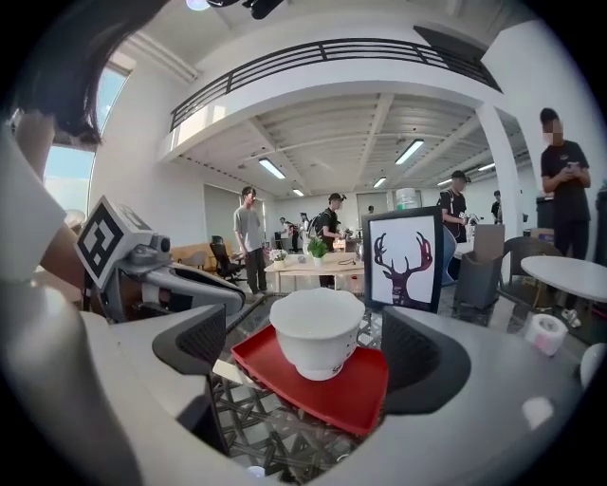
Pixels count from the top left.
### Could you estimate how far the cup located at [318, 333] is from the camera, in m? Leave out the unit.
0.12

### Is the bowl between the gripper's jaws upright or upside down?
Upright

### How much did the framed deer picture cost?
Can't tell from the photo

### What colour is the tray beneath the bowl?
Red

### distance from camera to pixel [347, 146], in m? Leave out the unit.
2.79

